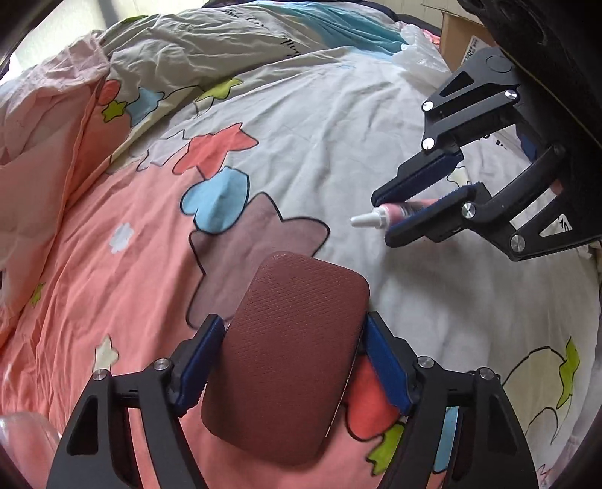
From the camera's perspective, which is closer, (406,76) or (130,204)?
(130,204)

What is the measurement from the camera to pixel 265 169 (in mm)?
169

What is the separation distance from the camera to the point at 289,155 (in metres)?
0.174

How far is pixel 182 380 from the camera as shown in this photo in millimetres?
66

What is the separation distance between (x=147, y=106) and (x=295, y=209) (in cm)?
26.4

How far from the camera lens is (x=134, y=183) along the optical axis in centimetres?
18.3

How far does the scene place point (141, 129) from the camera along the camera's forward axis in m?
0.213

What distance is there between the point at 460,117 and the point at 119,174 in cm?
30.5

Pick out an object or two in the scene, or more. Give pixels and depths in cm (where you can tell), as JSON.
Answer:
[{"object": "dark red textured case", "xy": [286, 350], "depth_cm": 10.0}, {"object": "tube", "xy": [391, 213], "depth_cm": 11.3}, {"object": "cardboard box", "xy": [463, 38]}, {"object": "sheet", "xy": [339, 124], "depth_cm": 18.9}]

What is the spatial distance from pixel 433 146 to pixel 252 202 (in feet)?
0.389

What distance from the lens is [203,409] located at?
0.295 feet

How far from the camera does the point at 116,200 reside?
175 millimetres

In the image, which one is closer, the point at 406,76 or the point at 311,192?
the point at 311,192

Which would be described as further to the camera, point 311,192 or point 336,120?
point 336,120

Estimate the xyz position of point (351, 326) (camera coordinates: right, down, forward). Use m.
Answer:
(0.028, 0.032, 0.103)

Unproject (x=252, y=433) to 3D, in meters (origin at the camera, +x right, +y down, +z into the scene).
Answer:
(-0.018, 0.081, 0.083)

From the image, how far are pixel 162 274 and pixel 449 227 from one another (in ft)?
0.548

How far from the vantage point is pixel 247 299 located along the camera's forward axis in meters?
0.112
